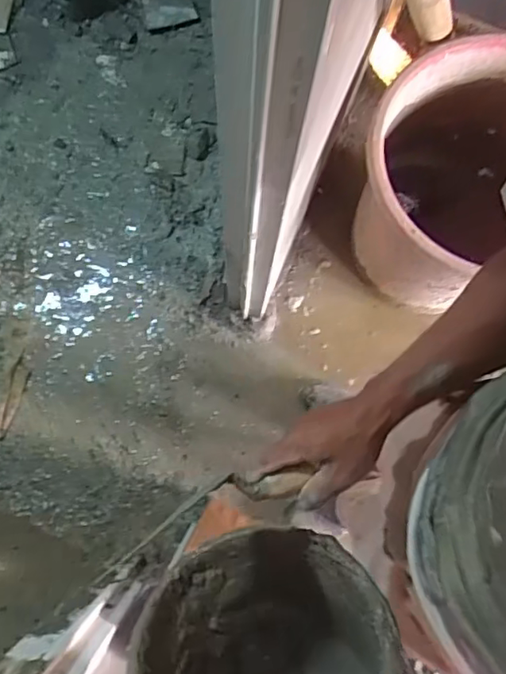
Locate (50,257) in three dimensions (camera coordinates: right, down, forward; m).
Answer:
(-0.510, -0.200, 1.453)

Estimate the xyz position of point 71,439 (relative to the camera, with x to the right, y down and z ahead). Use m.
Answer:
(-0.435, 0.244, 1.410)

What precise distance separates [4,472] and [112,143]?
870mm

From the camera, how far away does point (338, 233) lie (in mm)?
1491

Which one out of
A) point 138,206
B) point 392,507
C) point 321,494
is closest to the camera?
point 321,494

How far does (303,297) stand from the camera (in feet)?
4.815

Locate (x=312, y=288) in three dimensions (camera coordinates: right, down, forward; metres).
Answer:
(0.151, -0.124, 1.492)

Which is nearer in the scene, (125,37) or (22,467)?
(22,467)

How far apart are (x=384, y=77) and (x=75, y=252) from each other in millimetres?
969

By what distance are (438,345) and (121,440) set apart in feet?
3.347

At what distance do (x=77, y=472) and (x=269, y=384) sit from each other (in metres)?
0.501

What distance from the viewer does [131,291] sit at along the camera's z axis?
1.467 m

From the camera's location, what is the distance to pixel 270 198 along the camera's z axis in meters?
0.696

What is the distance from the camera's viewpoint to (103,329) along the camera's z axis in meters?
1.457

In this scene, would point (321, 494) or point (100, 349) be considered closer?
point (321, 494)

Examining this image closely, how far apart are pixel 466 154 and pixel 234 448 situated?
0.870 m

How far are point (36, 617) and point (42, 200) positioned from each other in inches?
39.57

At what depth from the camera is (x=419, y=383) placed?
54.8 centimetres

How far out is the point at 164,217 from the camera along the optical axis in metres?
1.498

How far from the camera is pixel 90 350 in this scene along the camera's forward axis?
4.749 feet

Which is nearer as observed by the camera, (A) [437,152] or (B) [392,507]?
(B) [392,507]

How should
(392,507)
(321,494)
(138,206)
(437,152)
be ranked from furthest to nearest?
(138,206) → (437,152) → (392,507) → (321,494)

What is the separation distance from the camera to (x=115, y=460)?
1405 millimetres
